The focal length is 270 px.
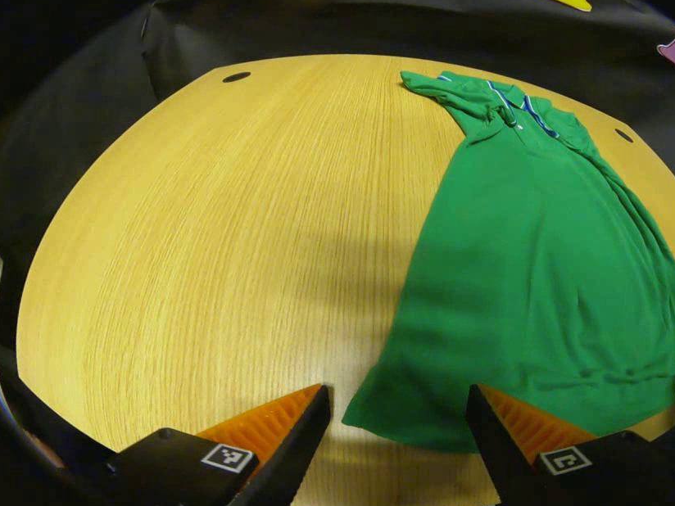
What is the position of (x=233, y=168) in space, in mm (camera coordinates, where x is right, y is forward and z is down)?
(-113, 246, -98)

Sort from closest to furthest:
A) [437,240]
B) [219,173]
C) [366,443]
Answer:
[366,443], [437,240], [219,173]

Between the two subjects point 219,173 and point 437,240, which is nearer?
point 437,240

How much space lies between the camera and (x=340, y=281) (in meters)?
0.179

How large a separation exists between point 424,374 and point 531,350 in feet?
0.254

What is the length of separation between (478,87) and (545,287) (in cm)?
34.1

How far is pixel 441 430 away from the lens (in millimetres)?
117

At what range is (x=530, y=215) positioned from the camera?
17.7 cm

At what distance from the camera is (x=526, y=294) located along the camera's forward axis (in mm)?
147

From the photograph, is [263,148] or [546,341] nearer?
[546,341]

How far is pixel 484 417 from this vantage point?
0.087 meters

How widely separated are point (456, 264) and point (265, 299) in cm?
13.7

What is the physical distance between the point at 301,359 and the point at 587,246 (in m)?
0.258

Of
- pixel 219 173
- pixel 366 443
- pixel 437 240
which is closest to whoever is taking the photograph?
pixel 366 443

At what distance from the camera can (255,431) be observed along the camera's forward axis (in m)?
0.081

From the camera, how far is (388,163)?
0.229 meters

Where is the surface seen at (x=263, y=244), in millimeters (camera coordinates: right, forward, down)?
(-58, 199, -8)

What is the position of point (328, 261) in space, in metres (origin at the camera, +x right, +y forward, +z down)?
(-0.007, 0.188, 0.007)

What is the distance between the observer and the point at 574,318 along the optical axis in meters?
0.129

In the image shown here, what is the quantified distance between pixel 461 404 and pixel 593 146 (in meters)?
0.424

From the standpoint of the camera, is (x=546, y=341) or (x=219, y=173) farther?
(x=219, y=173)

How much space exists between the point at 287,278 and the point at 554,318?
0.648 feet

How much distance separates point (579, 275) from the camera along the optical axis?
5.61 inches
